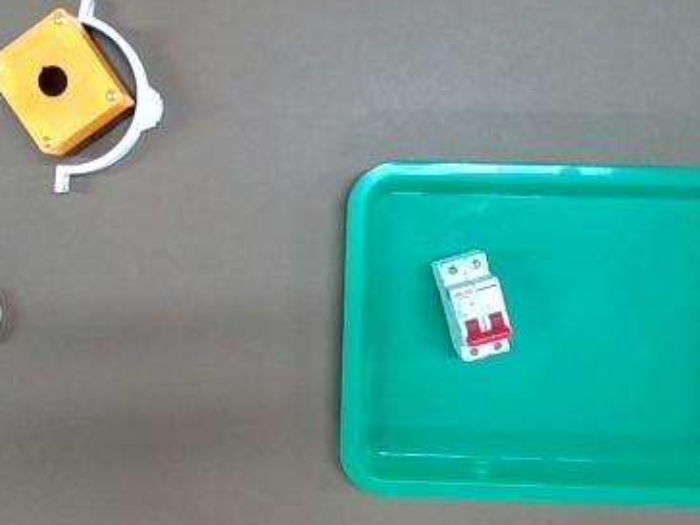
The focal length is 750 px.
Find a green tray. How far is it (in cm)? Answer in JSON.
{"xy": [583, 466], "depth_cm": 59.7}
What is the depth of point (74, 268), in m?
0.60
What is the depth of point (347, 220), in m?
0.57
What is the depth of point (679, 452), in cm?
59.9
